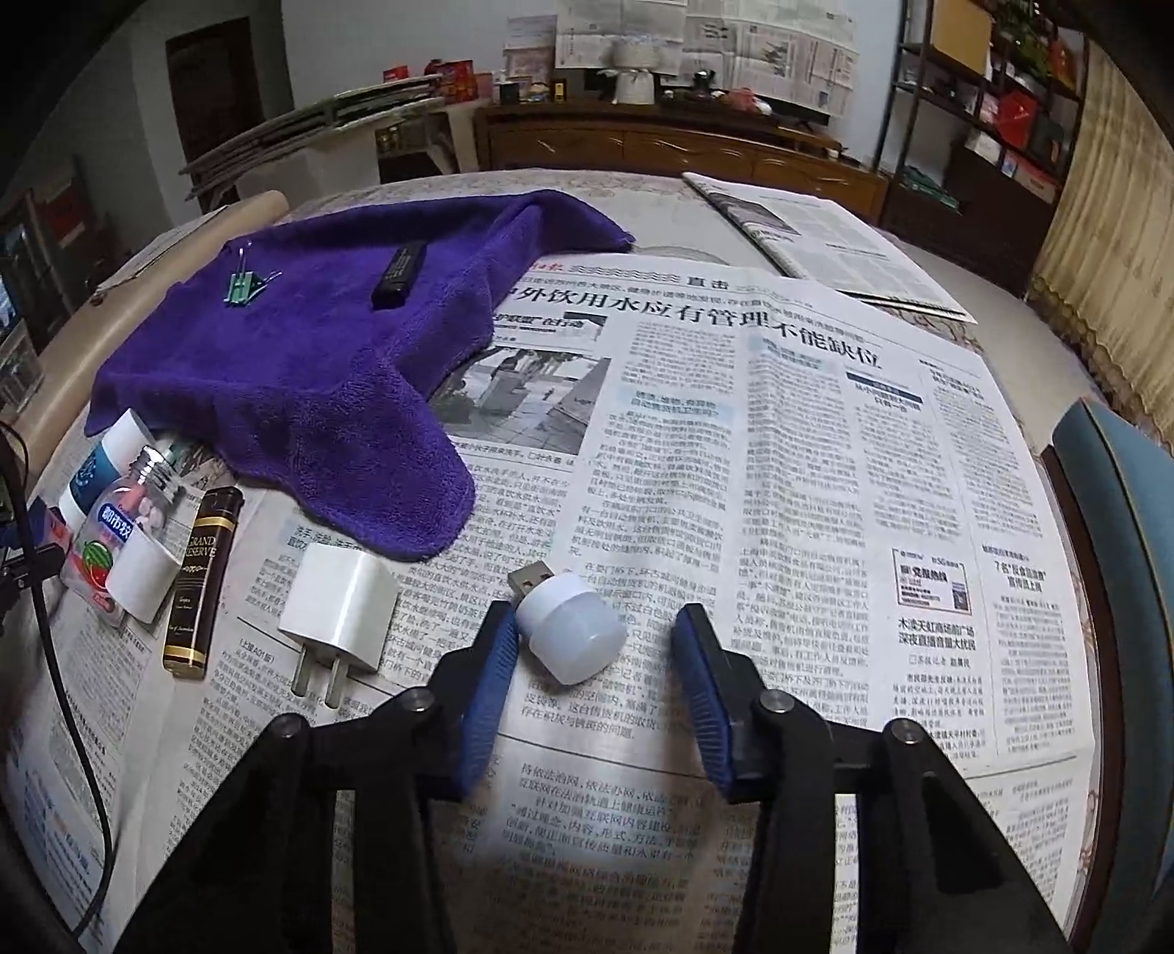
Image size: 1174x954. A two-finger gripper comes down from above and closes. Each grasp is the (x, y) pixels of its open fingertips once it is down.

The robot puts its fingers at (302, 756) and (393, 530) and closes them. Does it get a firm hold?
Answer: Yes

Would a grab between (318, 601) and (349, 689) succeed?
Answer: No

